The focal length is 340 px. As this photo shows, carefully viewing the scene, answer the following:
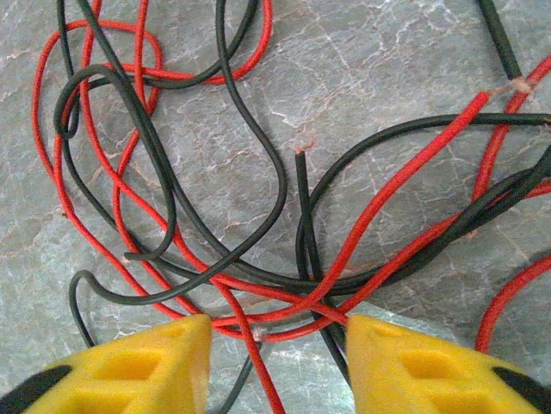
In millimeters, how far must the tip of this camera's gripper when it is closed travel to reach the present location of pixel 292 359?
45

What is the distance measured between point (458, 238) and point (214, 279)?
0.276ft

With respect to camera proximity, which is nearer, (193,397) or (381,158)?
(193,397)

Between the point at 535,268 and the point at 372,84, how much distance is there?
0.07 m

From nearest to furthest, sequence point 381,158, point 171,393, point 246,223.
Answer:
point 171,393 < point 381,158 < point 246,223

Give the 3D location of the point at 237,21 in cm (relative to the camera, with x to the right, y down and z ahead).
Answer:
(-1.7, -7.3, 13.4)

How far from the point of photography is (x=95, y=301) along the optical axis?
0.18m

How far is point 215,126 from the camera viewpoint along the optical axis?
0.461ft

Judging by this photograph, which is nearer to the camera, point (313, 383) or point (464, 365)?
point (464, 365)

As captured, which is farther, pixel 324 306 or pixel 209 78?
pixel 209 78

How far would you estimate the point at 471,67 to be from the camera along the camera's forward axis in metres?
0.10

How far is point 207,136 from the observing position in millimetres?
142

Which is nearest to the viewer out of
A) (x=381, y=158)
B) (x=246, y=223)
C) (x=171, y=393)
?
(x=171, y=393)

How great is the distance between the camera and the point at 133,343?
0.07 metres

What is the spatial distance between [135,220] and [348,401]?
121 millimetres

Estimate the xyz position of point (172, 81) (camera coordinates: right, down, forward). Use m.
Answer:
(-0.045, -0.052, 0.143)

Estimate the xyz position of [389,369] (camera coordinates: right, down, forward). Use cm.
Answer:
(2.1, 3.1, 6.3)

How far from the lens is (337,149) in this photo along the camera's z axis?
119mm

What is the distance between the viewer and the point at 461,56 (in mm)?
101

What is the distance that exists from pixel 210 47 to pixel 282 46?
0.03 m

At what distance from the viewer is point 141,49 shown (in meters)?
0.14

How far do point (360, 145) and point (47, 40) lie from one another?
0.18m

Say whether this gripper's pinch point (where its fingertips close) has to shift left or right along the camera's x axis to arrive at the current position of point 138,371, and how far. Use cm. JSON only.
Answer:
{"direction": "left", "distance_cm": 3.1}

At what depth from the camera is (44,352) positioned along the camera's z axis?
19.9 centimetres

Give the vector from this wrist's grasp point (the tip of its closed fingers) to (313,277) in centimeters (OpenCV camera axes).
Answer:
(1.2, -0.9, 2.8)

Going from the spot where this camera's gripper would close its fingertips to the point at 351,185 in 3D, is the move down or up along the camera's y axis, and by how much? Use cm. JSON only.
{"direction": "up", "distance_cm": 4.2}

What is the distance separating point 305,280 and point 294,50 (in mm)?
84
